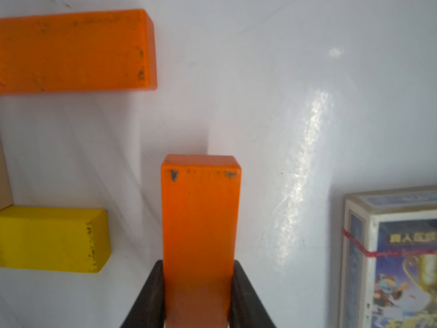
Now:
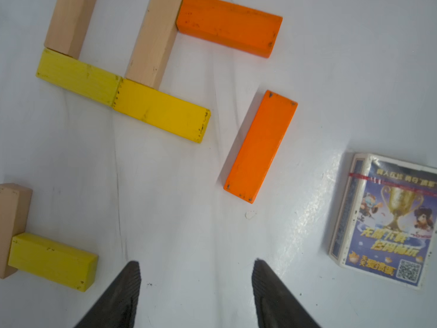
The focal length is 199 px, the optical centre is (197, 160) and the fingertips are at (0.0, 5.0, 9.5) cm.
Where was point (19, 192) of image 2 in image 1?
out of view
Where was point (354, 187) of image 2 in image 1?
[356, 261]
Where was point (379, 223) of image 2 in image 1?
[409, 309]
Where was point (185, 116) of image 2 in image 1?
[59, 241]
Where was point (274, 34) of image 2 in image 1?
[141, 52]
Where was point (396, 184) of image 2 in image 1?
[426, 249]
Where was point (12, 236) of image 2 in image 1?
out of view
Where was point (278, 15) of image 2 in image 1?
[133, 9]
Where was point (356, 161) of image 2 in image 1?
[351, 216]
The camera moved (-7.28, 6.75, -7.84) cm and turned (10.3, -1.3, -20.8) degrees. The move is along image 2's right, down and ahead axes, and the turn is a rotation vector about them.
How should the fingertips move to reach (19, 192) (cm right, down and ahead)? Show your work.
In image 1: out of view, so can't triangulate
Depth by eye ≈ 20.3 cm
Right of the camera ≈ -18.2 cm
Down from the camera ≈ 3.1 cm
From the fingertips = (right, down, depth) − fingertips = (-18.2, 3.1, 20.3) − (0.0, 5.0, 9.5) = (-18.2, -1.9, 10.8) cm
Between the fingers? no
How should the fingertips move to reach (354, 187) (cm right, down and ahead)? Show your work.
In image 1: (356, 261)
Lens distortion: small
With the camera's turn undone = (356, 261) rotated by (-10.3, 1.3, 20.8) degrees = (327, 376)
Disparity in y = 376 − 187 = 189 px
Pixels from centre = 376 − 160 = 216 px
Depth = (focal length × move down − pixels from centre × move ahead) / disparity = (199 × 6.75 − 216 × (-7.84)) / 189 = (1343.25 − (-1693.44)) / 189 = 3036.69 / 189 = 16.1 cm
Right of the camera = (x − centre x) × depth / focal length = (354 − 197) × 16.1 / 199 = 12.7 cm
Down from the camera = (y − centre y) × depth / focal length = (187 − 160) × 16.1 / 199 = 2.2 cm
From the fingertips = (right, down, depth) − fingertips = (12.7, 2.2, 16.1) − (0.0, 5.0, 9.5) = (12.7, -2.8, 6.6) cm
Between the fingers? no
